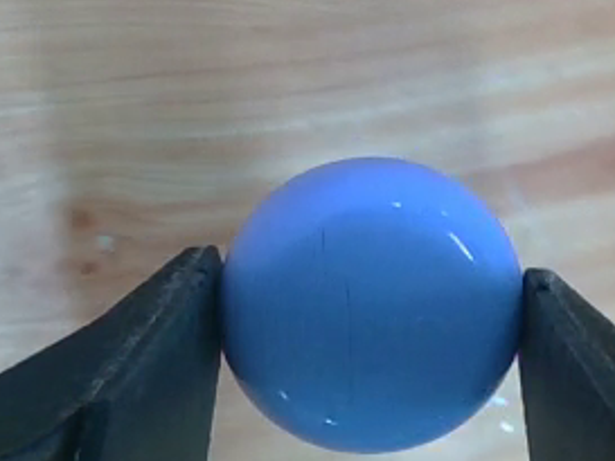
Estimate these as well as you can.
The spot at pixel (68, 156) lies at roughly 0.204 meters from the camera.
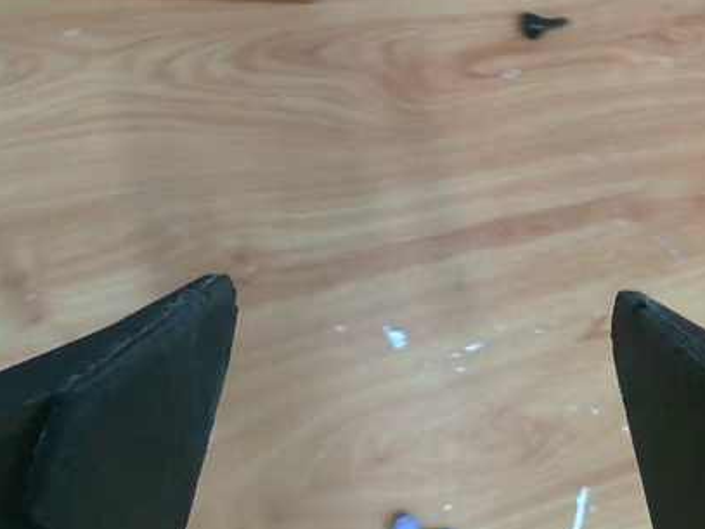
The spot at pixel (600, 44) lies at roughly 0.382 meters from the camera.
